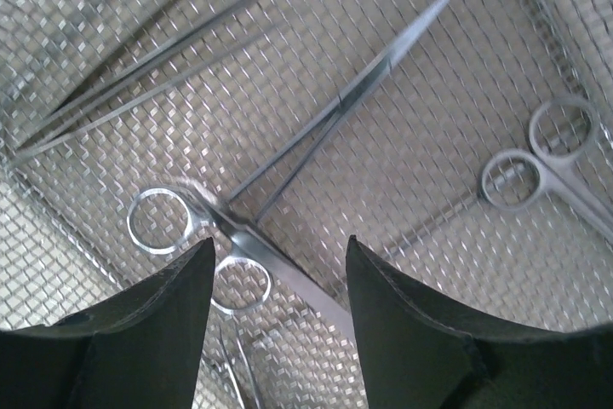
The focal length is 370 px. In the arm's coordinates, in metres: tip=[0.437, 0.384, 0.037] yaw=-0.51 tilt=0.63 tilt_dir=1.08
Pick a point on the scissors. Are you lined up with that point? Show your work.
Scissors: pixel (552, 166)
Spot straight below the gripper: (280, 233)
Offset right in the image ≈ 0.116 m
Offset up in the image ≈ 0.030 m
Image right, in the arm's axes = (cos(yaw), sin(yaw)) = (cos(-0.51), sin(-0.51)) = (0.873, -0.488)
Image up, in the arm's axes = (-sin(yaw), cos(yaw)) = (0.488, 0.873)
Move = offset right × image right + offset up × image up = 0.116 × (0.873, -0.488) + 0.030 × (0.488, 0.873) = (0.116, -0.030) m
Goal = tip + move = (0.437, 0.384) + (0.116, -0.030) = (0.553, 0.354) m
Length of the move = √(0.116² + (-0.030)²) = 0.120 m
Lined up (within 0.02 m)? 0.120 ≥ 0.02, so no
